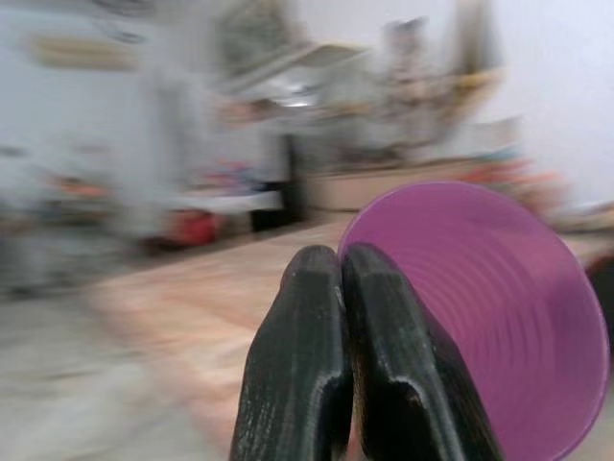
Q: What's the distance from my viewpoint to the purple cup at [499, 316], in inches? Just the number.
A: 5.0
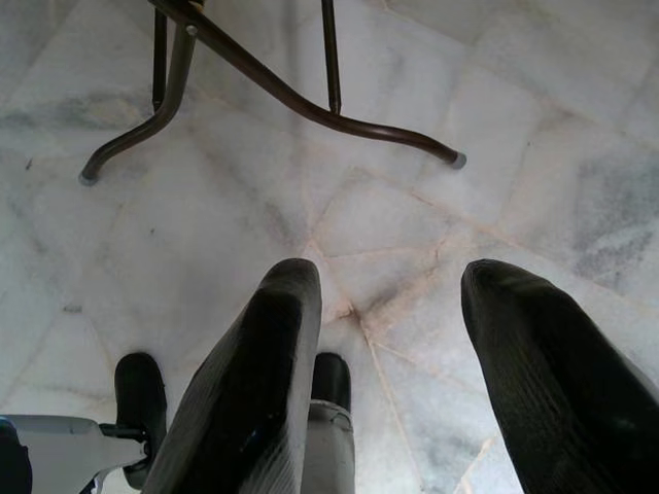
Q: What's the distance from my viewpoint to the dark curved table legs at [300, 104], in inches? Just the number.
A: 20.4
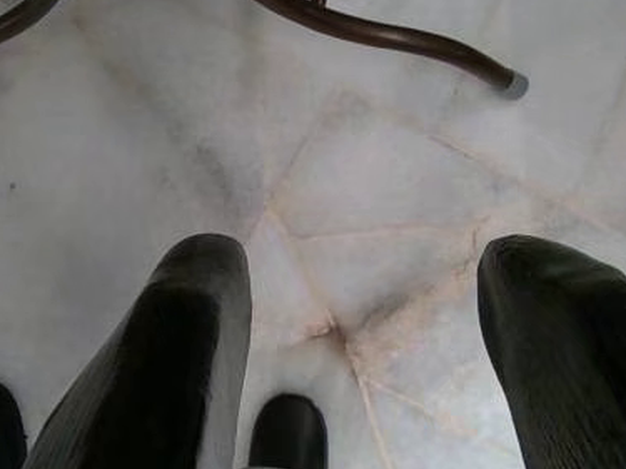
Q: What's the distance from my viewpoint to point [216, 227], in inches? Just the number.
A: 26.8
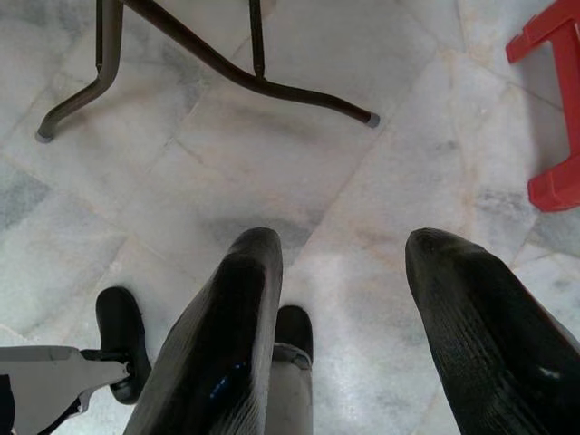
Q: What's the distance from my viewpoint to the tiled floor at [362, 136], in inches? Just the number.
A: 27.0
